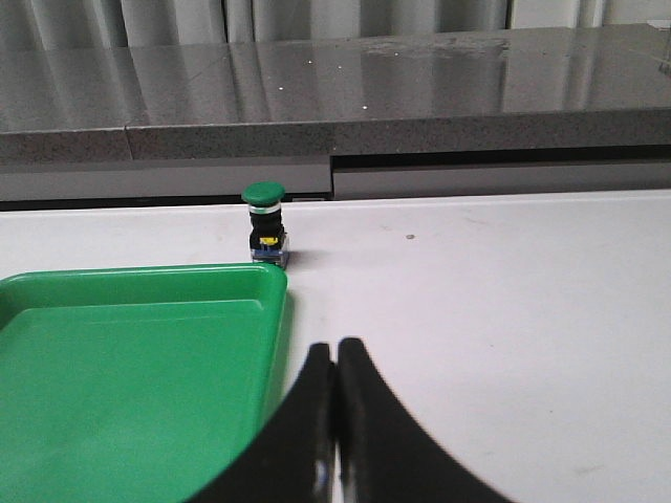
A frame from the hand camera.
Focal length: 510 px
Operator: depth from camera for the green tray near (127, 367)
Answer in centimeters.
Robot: 38 cm
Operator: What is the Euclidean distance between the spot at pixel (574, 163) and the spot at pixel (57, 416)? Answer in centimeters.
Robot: 55 cm
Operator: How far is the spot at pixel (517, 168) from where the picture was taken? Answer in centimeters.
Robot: 59 cm
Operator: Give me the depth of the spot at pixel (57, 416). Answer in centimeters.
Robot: 34 cm
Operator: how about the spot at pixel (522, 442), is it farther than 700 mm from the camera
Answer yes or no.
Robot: no
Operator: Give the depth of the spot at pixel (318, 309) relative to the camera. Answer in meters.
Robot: 0.43 m
